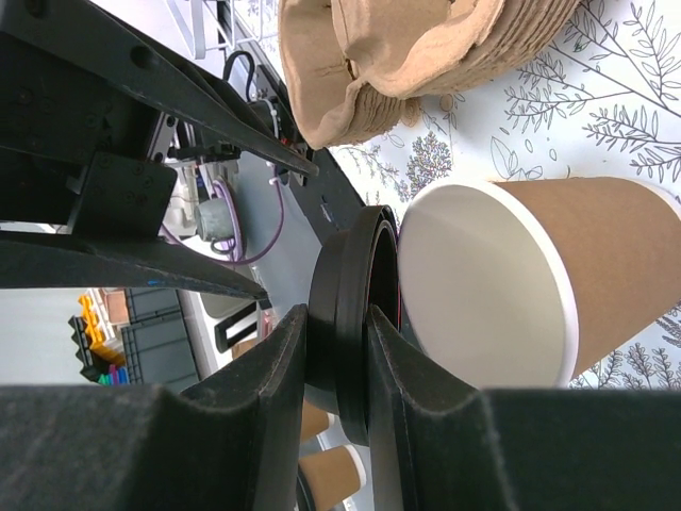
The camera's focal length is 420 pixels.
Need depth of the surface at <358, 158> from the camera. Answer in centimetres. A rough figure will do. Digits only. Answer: 40
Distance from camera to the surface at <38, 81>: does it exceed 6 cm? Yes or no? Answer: yes
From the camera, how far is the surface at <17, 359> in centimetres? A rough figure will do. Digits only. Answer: 242
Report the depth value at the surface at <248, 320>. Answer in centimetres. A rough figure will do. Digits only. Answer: 129
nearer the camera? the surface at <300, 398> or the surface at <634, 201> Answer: surface at <300, 398>
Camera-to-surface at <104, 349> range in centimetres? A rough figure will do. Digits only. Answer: 241
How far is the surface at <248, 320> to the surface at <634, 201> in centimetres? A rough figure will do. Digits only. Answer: 122
